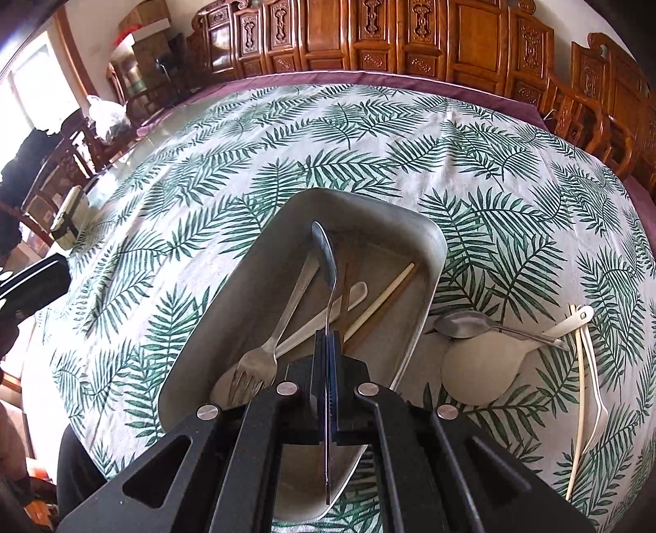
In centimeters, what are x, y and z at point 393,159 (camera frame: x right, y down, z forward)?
(8.4, -14.6, 28.4)

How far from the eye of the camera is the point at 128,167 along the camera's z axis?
1.470 feet

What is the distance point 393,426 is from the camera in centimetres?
6.1

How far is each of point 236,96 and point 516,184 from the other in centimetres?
69.7

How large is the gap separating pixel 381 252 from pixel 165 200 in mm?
329

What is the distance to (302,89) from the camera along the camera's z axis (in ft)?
1.552

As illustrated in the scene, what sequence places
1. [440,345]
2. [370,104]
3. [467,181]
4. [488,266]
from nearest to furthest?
[440,345] < [488,266] < [467,181] < [370,104]

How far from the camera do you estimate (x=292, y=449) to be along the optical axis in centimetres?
14.7

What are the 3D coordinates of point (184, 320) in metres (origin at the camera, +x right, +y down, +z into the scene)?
(-0.134, 0.041, 0.209)

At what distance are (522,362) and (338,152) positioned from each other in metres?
0.313

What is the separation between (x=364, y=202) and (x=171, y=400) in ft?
0.642

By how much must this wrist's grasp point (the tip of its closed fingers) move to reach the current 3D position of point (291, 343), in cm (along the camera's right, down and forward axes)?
(-2.6, 1.1, 4.5)

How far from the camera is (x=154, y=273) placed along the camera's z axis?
0.805 feet

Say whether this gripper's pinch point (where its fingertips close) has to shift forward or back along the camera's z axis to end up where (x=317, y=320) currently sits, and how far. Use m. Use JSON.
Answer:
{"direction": "forward", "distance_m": 0.054}

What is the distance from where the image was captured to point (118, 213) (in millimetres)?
335

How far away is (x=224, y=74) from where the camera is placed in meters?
1.108

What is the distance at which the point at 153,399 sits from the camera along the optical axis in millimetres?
172

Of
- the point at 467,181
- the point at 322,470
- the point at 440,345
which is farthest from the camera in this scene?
the point at 467,181

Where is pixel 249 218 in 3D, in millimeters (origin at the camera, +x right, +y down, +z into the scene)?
(-84, -63, 262)

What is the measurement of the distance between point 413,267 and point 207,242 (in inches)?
8.33

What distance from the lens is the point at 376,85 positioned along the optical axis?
0.721 metres

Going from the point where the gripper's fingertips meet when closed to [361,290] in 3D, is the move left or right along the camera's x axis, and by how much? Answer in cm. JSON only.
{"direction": "right", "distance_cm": 2.5}

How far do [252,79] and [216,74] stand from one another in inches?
15.95

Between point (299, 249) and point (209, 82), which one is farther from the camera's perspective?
point (209, 82)

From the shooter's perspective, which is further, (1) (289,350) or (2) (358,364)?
(1) (289,350)

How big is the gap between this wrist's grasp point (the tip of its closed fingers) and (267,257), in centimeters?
8.9

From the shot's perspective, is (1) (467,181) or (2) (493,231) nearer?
(2) (493,231)
